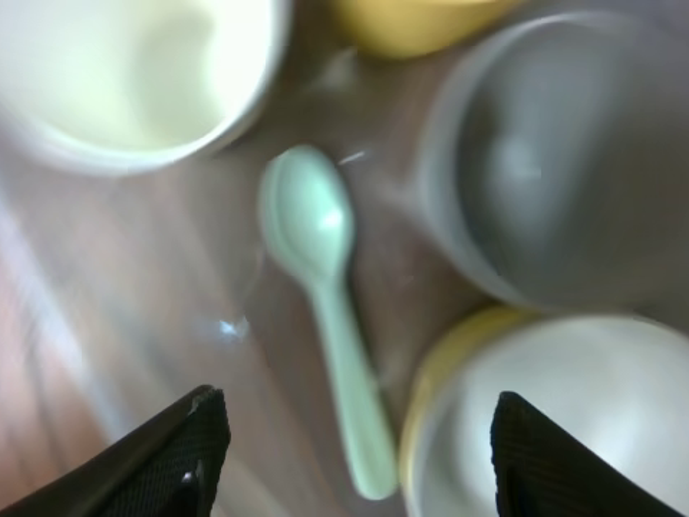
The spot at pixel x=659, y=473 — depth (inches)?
roughly 6.8 inches
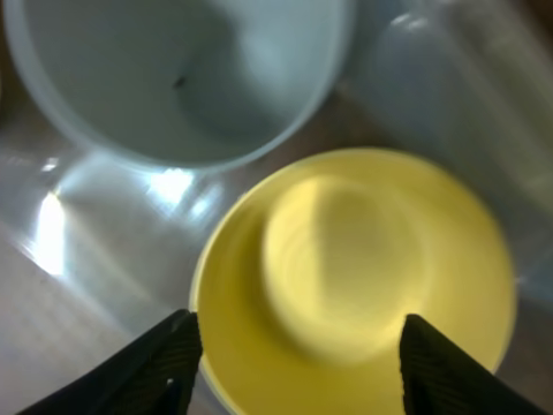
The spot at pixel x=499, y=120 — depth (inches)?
roughly 7.0 inches
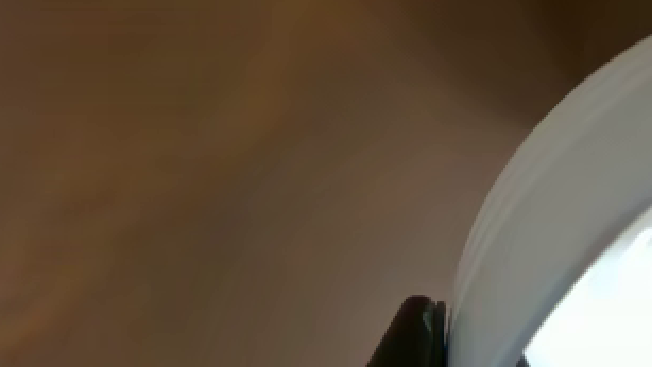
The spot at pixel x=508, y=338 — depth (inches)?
roughly 3.0 inches
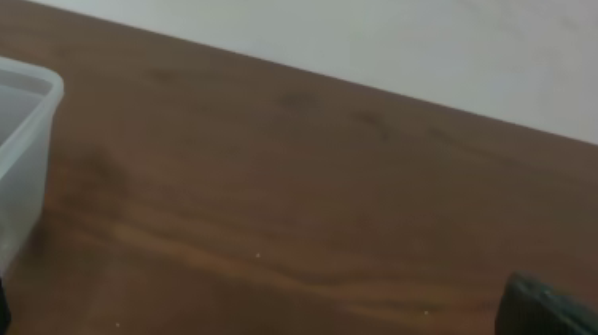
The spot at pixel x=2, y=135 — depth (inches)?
roughly 11.4 inches
